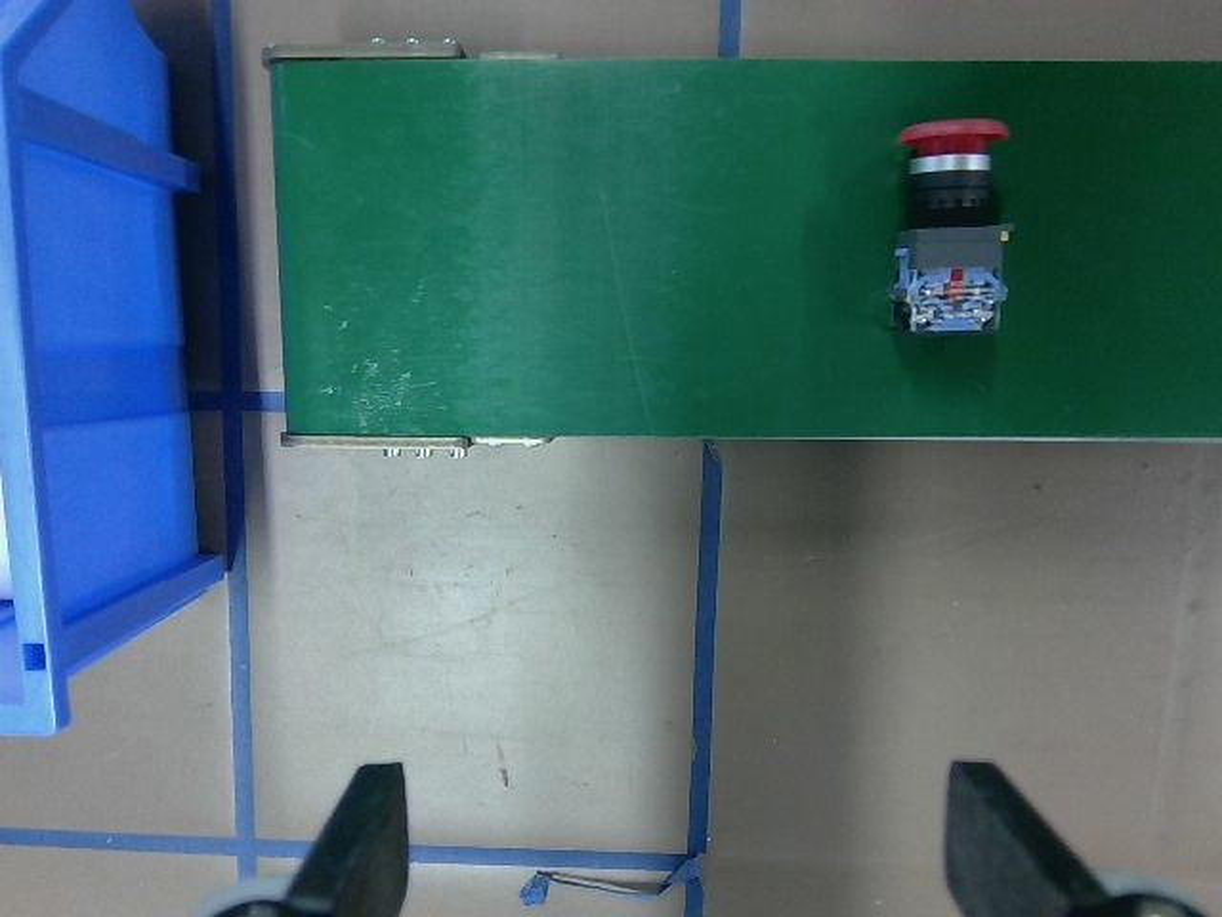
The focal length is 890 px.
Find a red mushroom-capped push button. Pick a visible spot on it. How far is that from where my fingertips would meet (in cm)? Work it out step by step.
Where the fingertips would meet: at (684, 779), depth ~ 16.0 cm
Red mushroom-capped push button: at (965, 134), depth ~ 34.4 cm
Forward = object depth - fingertip depth = 34.4 - 16.0 = 18.4 cm
Right of the fingertips ~ 12.3 cm
Down from the fingertips ~ -18.5 cm
Straight-line distance = sqrt(forward**2 + right**2 + down**2) = sqrt(18.4**2 + 12.3**2 + (-18.5)**2) = 28.8 cm
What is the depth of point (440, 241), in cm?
36.0
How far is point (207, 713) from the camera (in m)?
0.46
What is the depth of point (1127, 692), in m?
0.45
